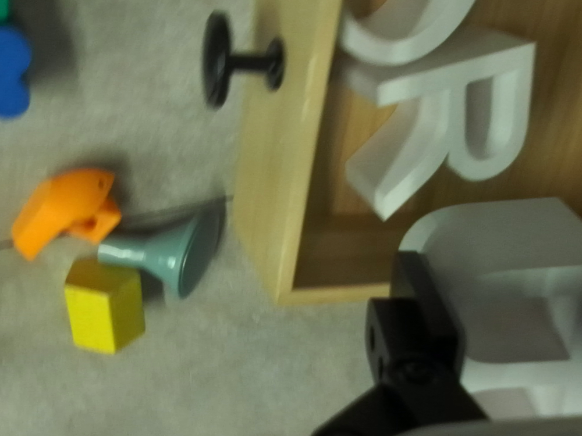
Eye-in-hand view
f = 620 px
- Is the yellow block at (x=103, y=304) wider than 2 cm in width? Write 1 for yes and 0 for no.
- 1
- In the photo, does the pulled-out drawer at (x=270, y=181) lie right or left of the yellow block at (x=103, y=304)?
- right
- Seen from the camera, does the black knob have to move closer or farther to get over to the orange toy?
- farther
- Moving the orange toy horizontally to reach the white block letter at (x=533, y=274): right or left?
- right
- In the photo, does the orange toy lie right or left of the curved white letter at (x=415, y=18)?
- left
- How should the black knob at (x=217, y=61) be displaced, using the camera's left/right, up/down and forward/back directions, so that it sits where the yellow block at (x=103, y=304) is? (Unit: centimetres)
- left: 7.0 cm / down: 8.4 cm / forward: 13.0 cm
- To reach where the white block letter at (x=533, y=274) sits, must the yellow block at (x=103, y=304) move closer to the camera or farther from the camera?
- closer
